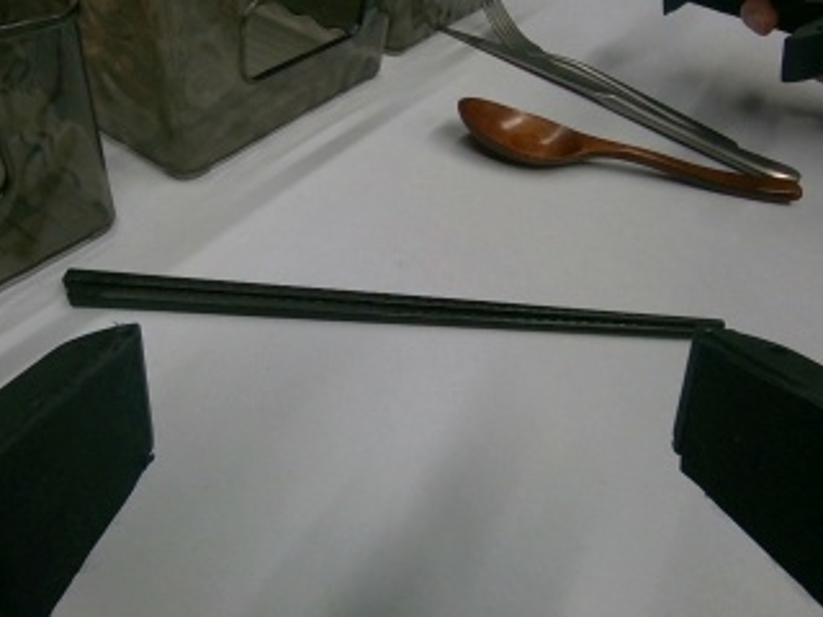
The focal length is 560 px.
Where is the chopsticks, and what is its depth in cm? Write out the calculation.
Position in the image: (384, 307)
Endpoints: (65, 287), (725, 322)
Apparent size = sqrt((725 - 65)^2 + (322 - 287)^2) = 661 px
Actual size ≈ 24.3 cm
Depth = focal length * actual size / apparent size = 560 * 24.3 / 661 = 20.6 cm
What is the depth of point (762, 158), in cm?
29.8
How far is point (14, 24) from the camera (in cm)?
14.5
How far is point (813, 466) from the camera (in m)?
0.065
